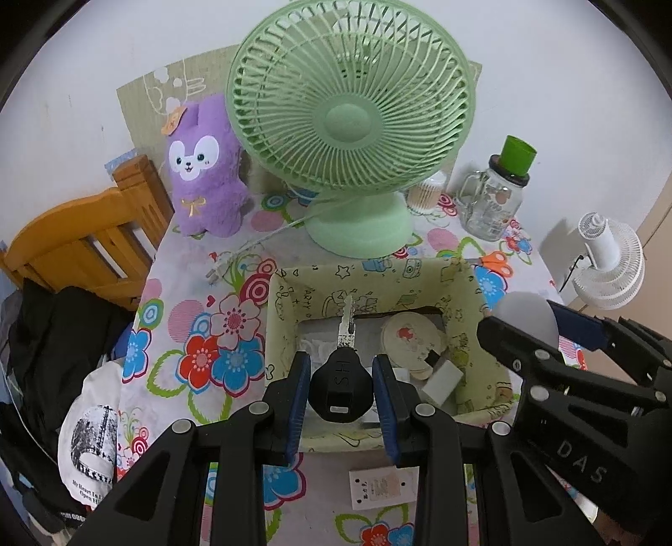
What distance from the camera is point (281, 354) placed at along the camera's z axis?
0.654ft

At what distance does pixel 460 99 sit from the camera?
14.9 cm

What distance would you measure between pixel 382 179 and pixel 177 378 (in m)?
0.322

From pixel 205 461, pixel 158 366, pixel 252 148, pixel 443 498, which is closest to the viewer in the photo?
pixel 443 498

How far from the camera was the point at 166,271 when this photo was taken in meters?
0.346

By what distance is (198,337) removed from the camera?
11.53 inches

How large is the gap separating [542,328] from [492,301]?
0.242 m

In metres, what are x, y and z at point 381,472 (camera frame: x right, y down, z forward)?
(0.041, 0.172, 0.202)

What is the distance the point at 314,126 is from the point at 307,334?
0.685 ft

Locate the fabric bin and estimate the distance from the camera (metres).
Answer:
(378, 273), 0.238 metres

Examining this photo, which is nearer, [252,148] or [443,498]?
[443,498]

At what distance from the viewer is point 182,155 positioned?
0.282m

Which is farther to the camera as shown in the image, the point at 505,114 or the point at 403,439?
the point at 505,114

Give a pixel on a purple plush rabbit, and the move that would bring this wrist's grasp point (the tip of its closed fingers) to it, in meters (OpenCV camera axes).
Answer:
[206,168], offset (-0.186, -0.210, 0.167)

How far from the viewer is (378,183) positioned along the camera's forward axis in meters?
0.231

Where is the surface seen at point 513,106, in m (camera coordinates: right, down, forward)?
(0.323, -0.347, 0.298)

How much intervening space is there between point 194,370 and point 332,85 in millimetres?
322

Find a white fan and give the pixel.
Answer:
[609, 265]

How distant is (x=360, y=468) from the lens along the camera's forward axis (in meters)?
0.219

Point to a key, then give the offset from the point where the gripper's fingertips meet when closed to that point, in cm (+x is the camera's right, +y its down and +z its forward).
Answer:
[341, 389], offset (0.2, 0.9, -1.8)

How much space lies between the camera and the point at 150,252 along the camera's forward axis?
0.509m

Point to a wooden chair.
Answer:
[84,240]

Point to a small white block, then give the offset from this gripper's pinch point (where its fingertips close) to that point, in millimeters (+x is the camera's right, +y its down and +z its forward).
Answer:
(443,380), offset (103, 51, 98)
